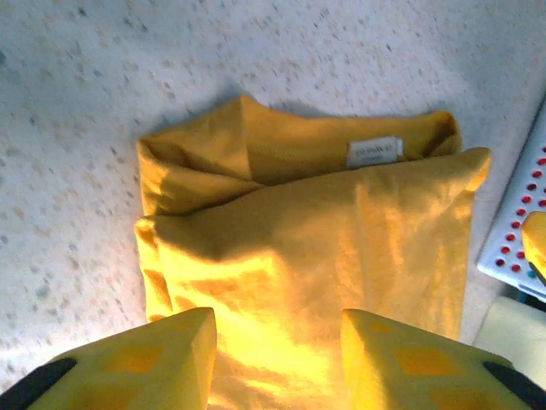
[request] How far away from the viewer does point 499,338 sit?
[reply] It's roughly 0.429 meters from the lens.
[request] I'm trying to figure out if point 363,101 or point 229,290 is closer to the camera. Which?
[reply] Point 229,290 is closer to the camera.
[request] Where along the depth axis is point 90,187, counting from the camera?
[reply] Approximately 0.127 meters.
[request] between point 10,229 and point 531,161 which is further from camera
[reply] It would be point 531,161.
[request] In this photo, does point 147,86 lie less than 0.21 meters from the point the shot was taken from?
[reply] Yes.
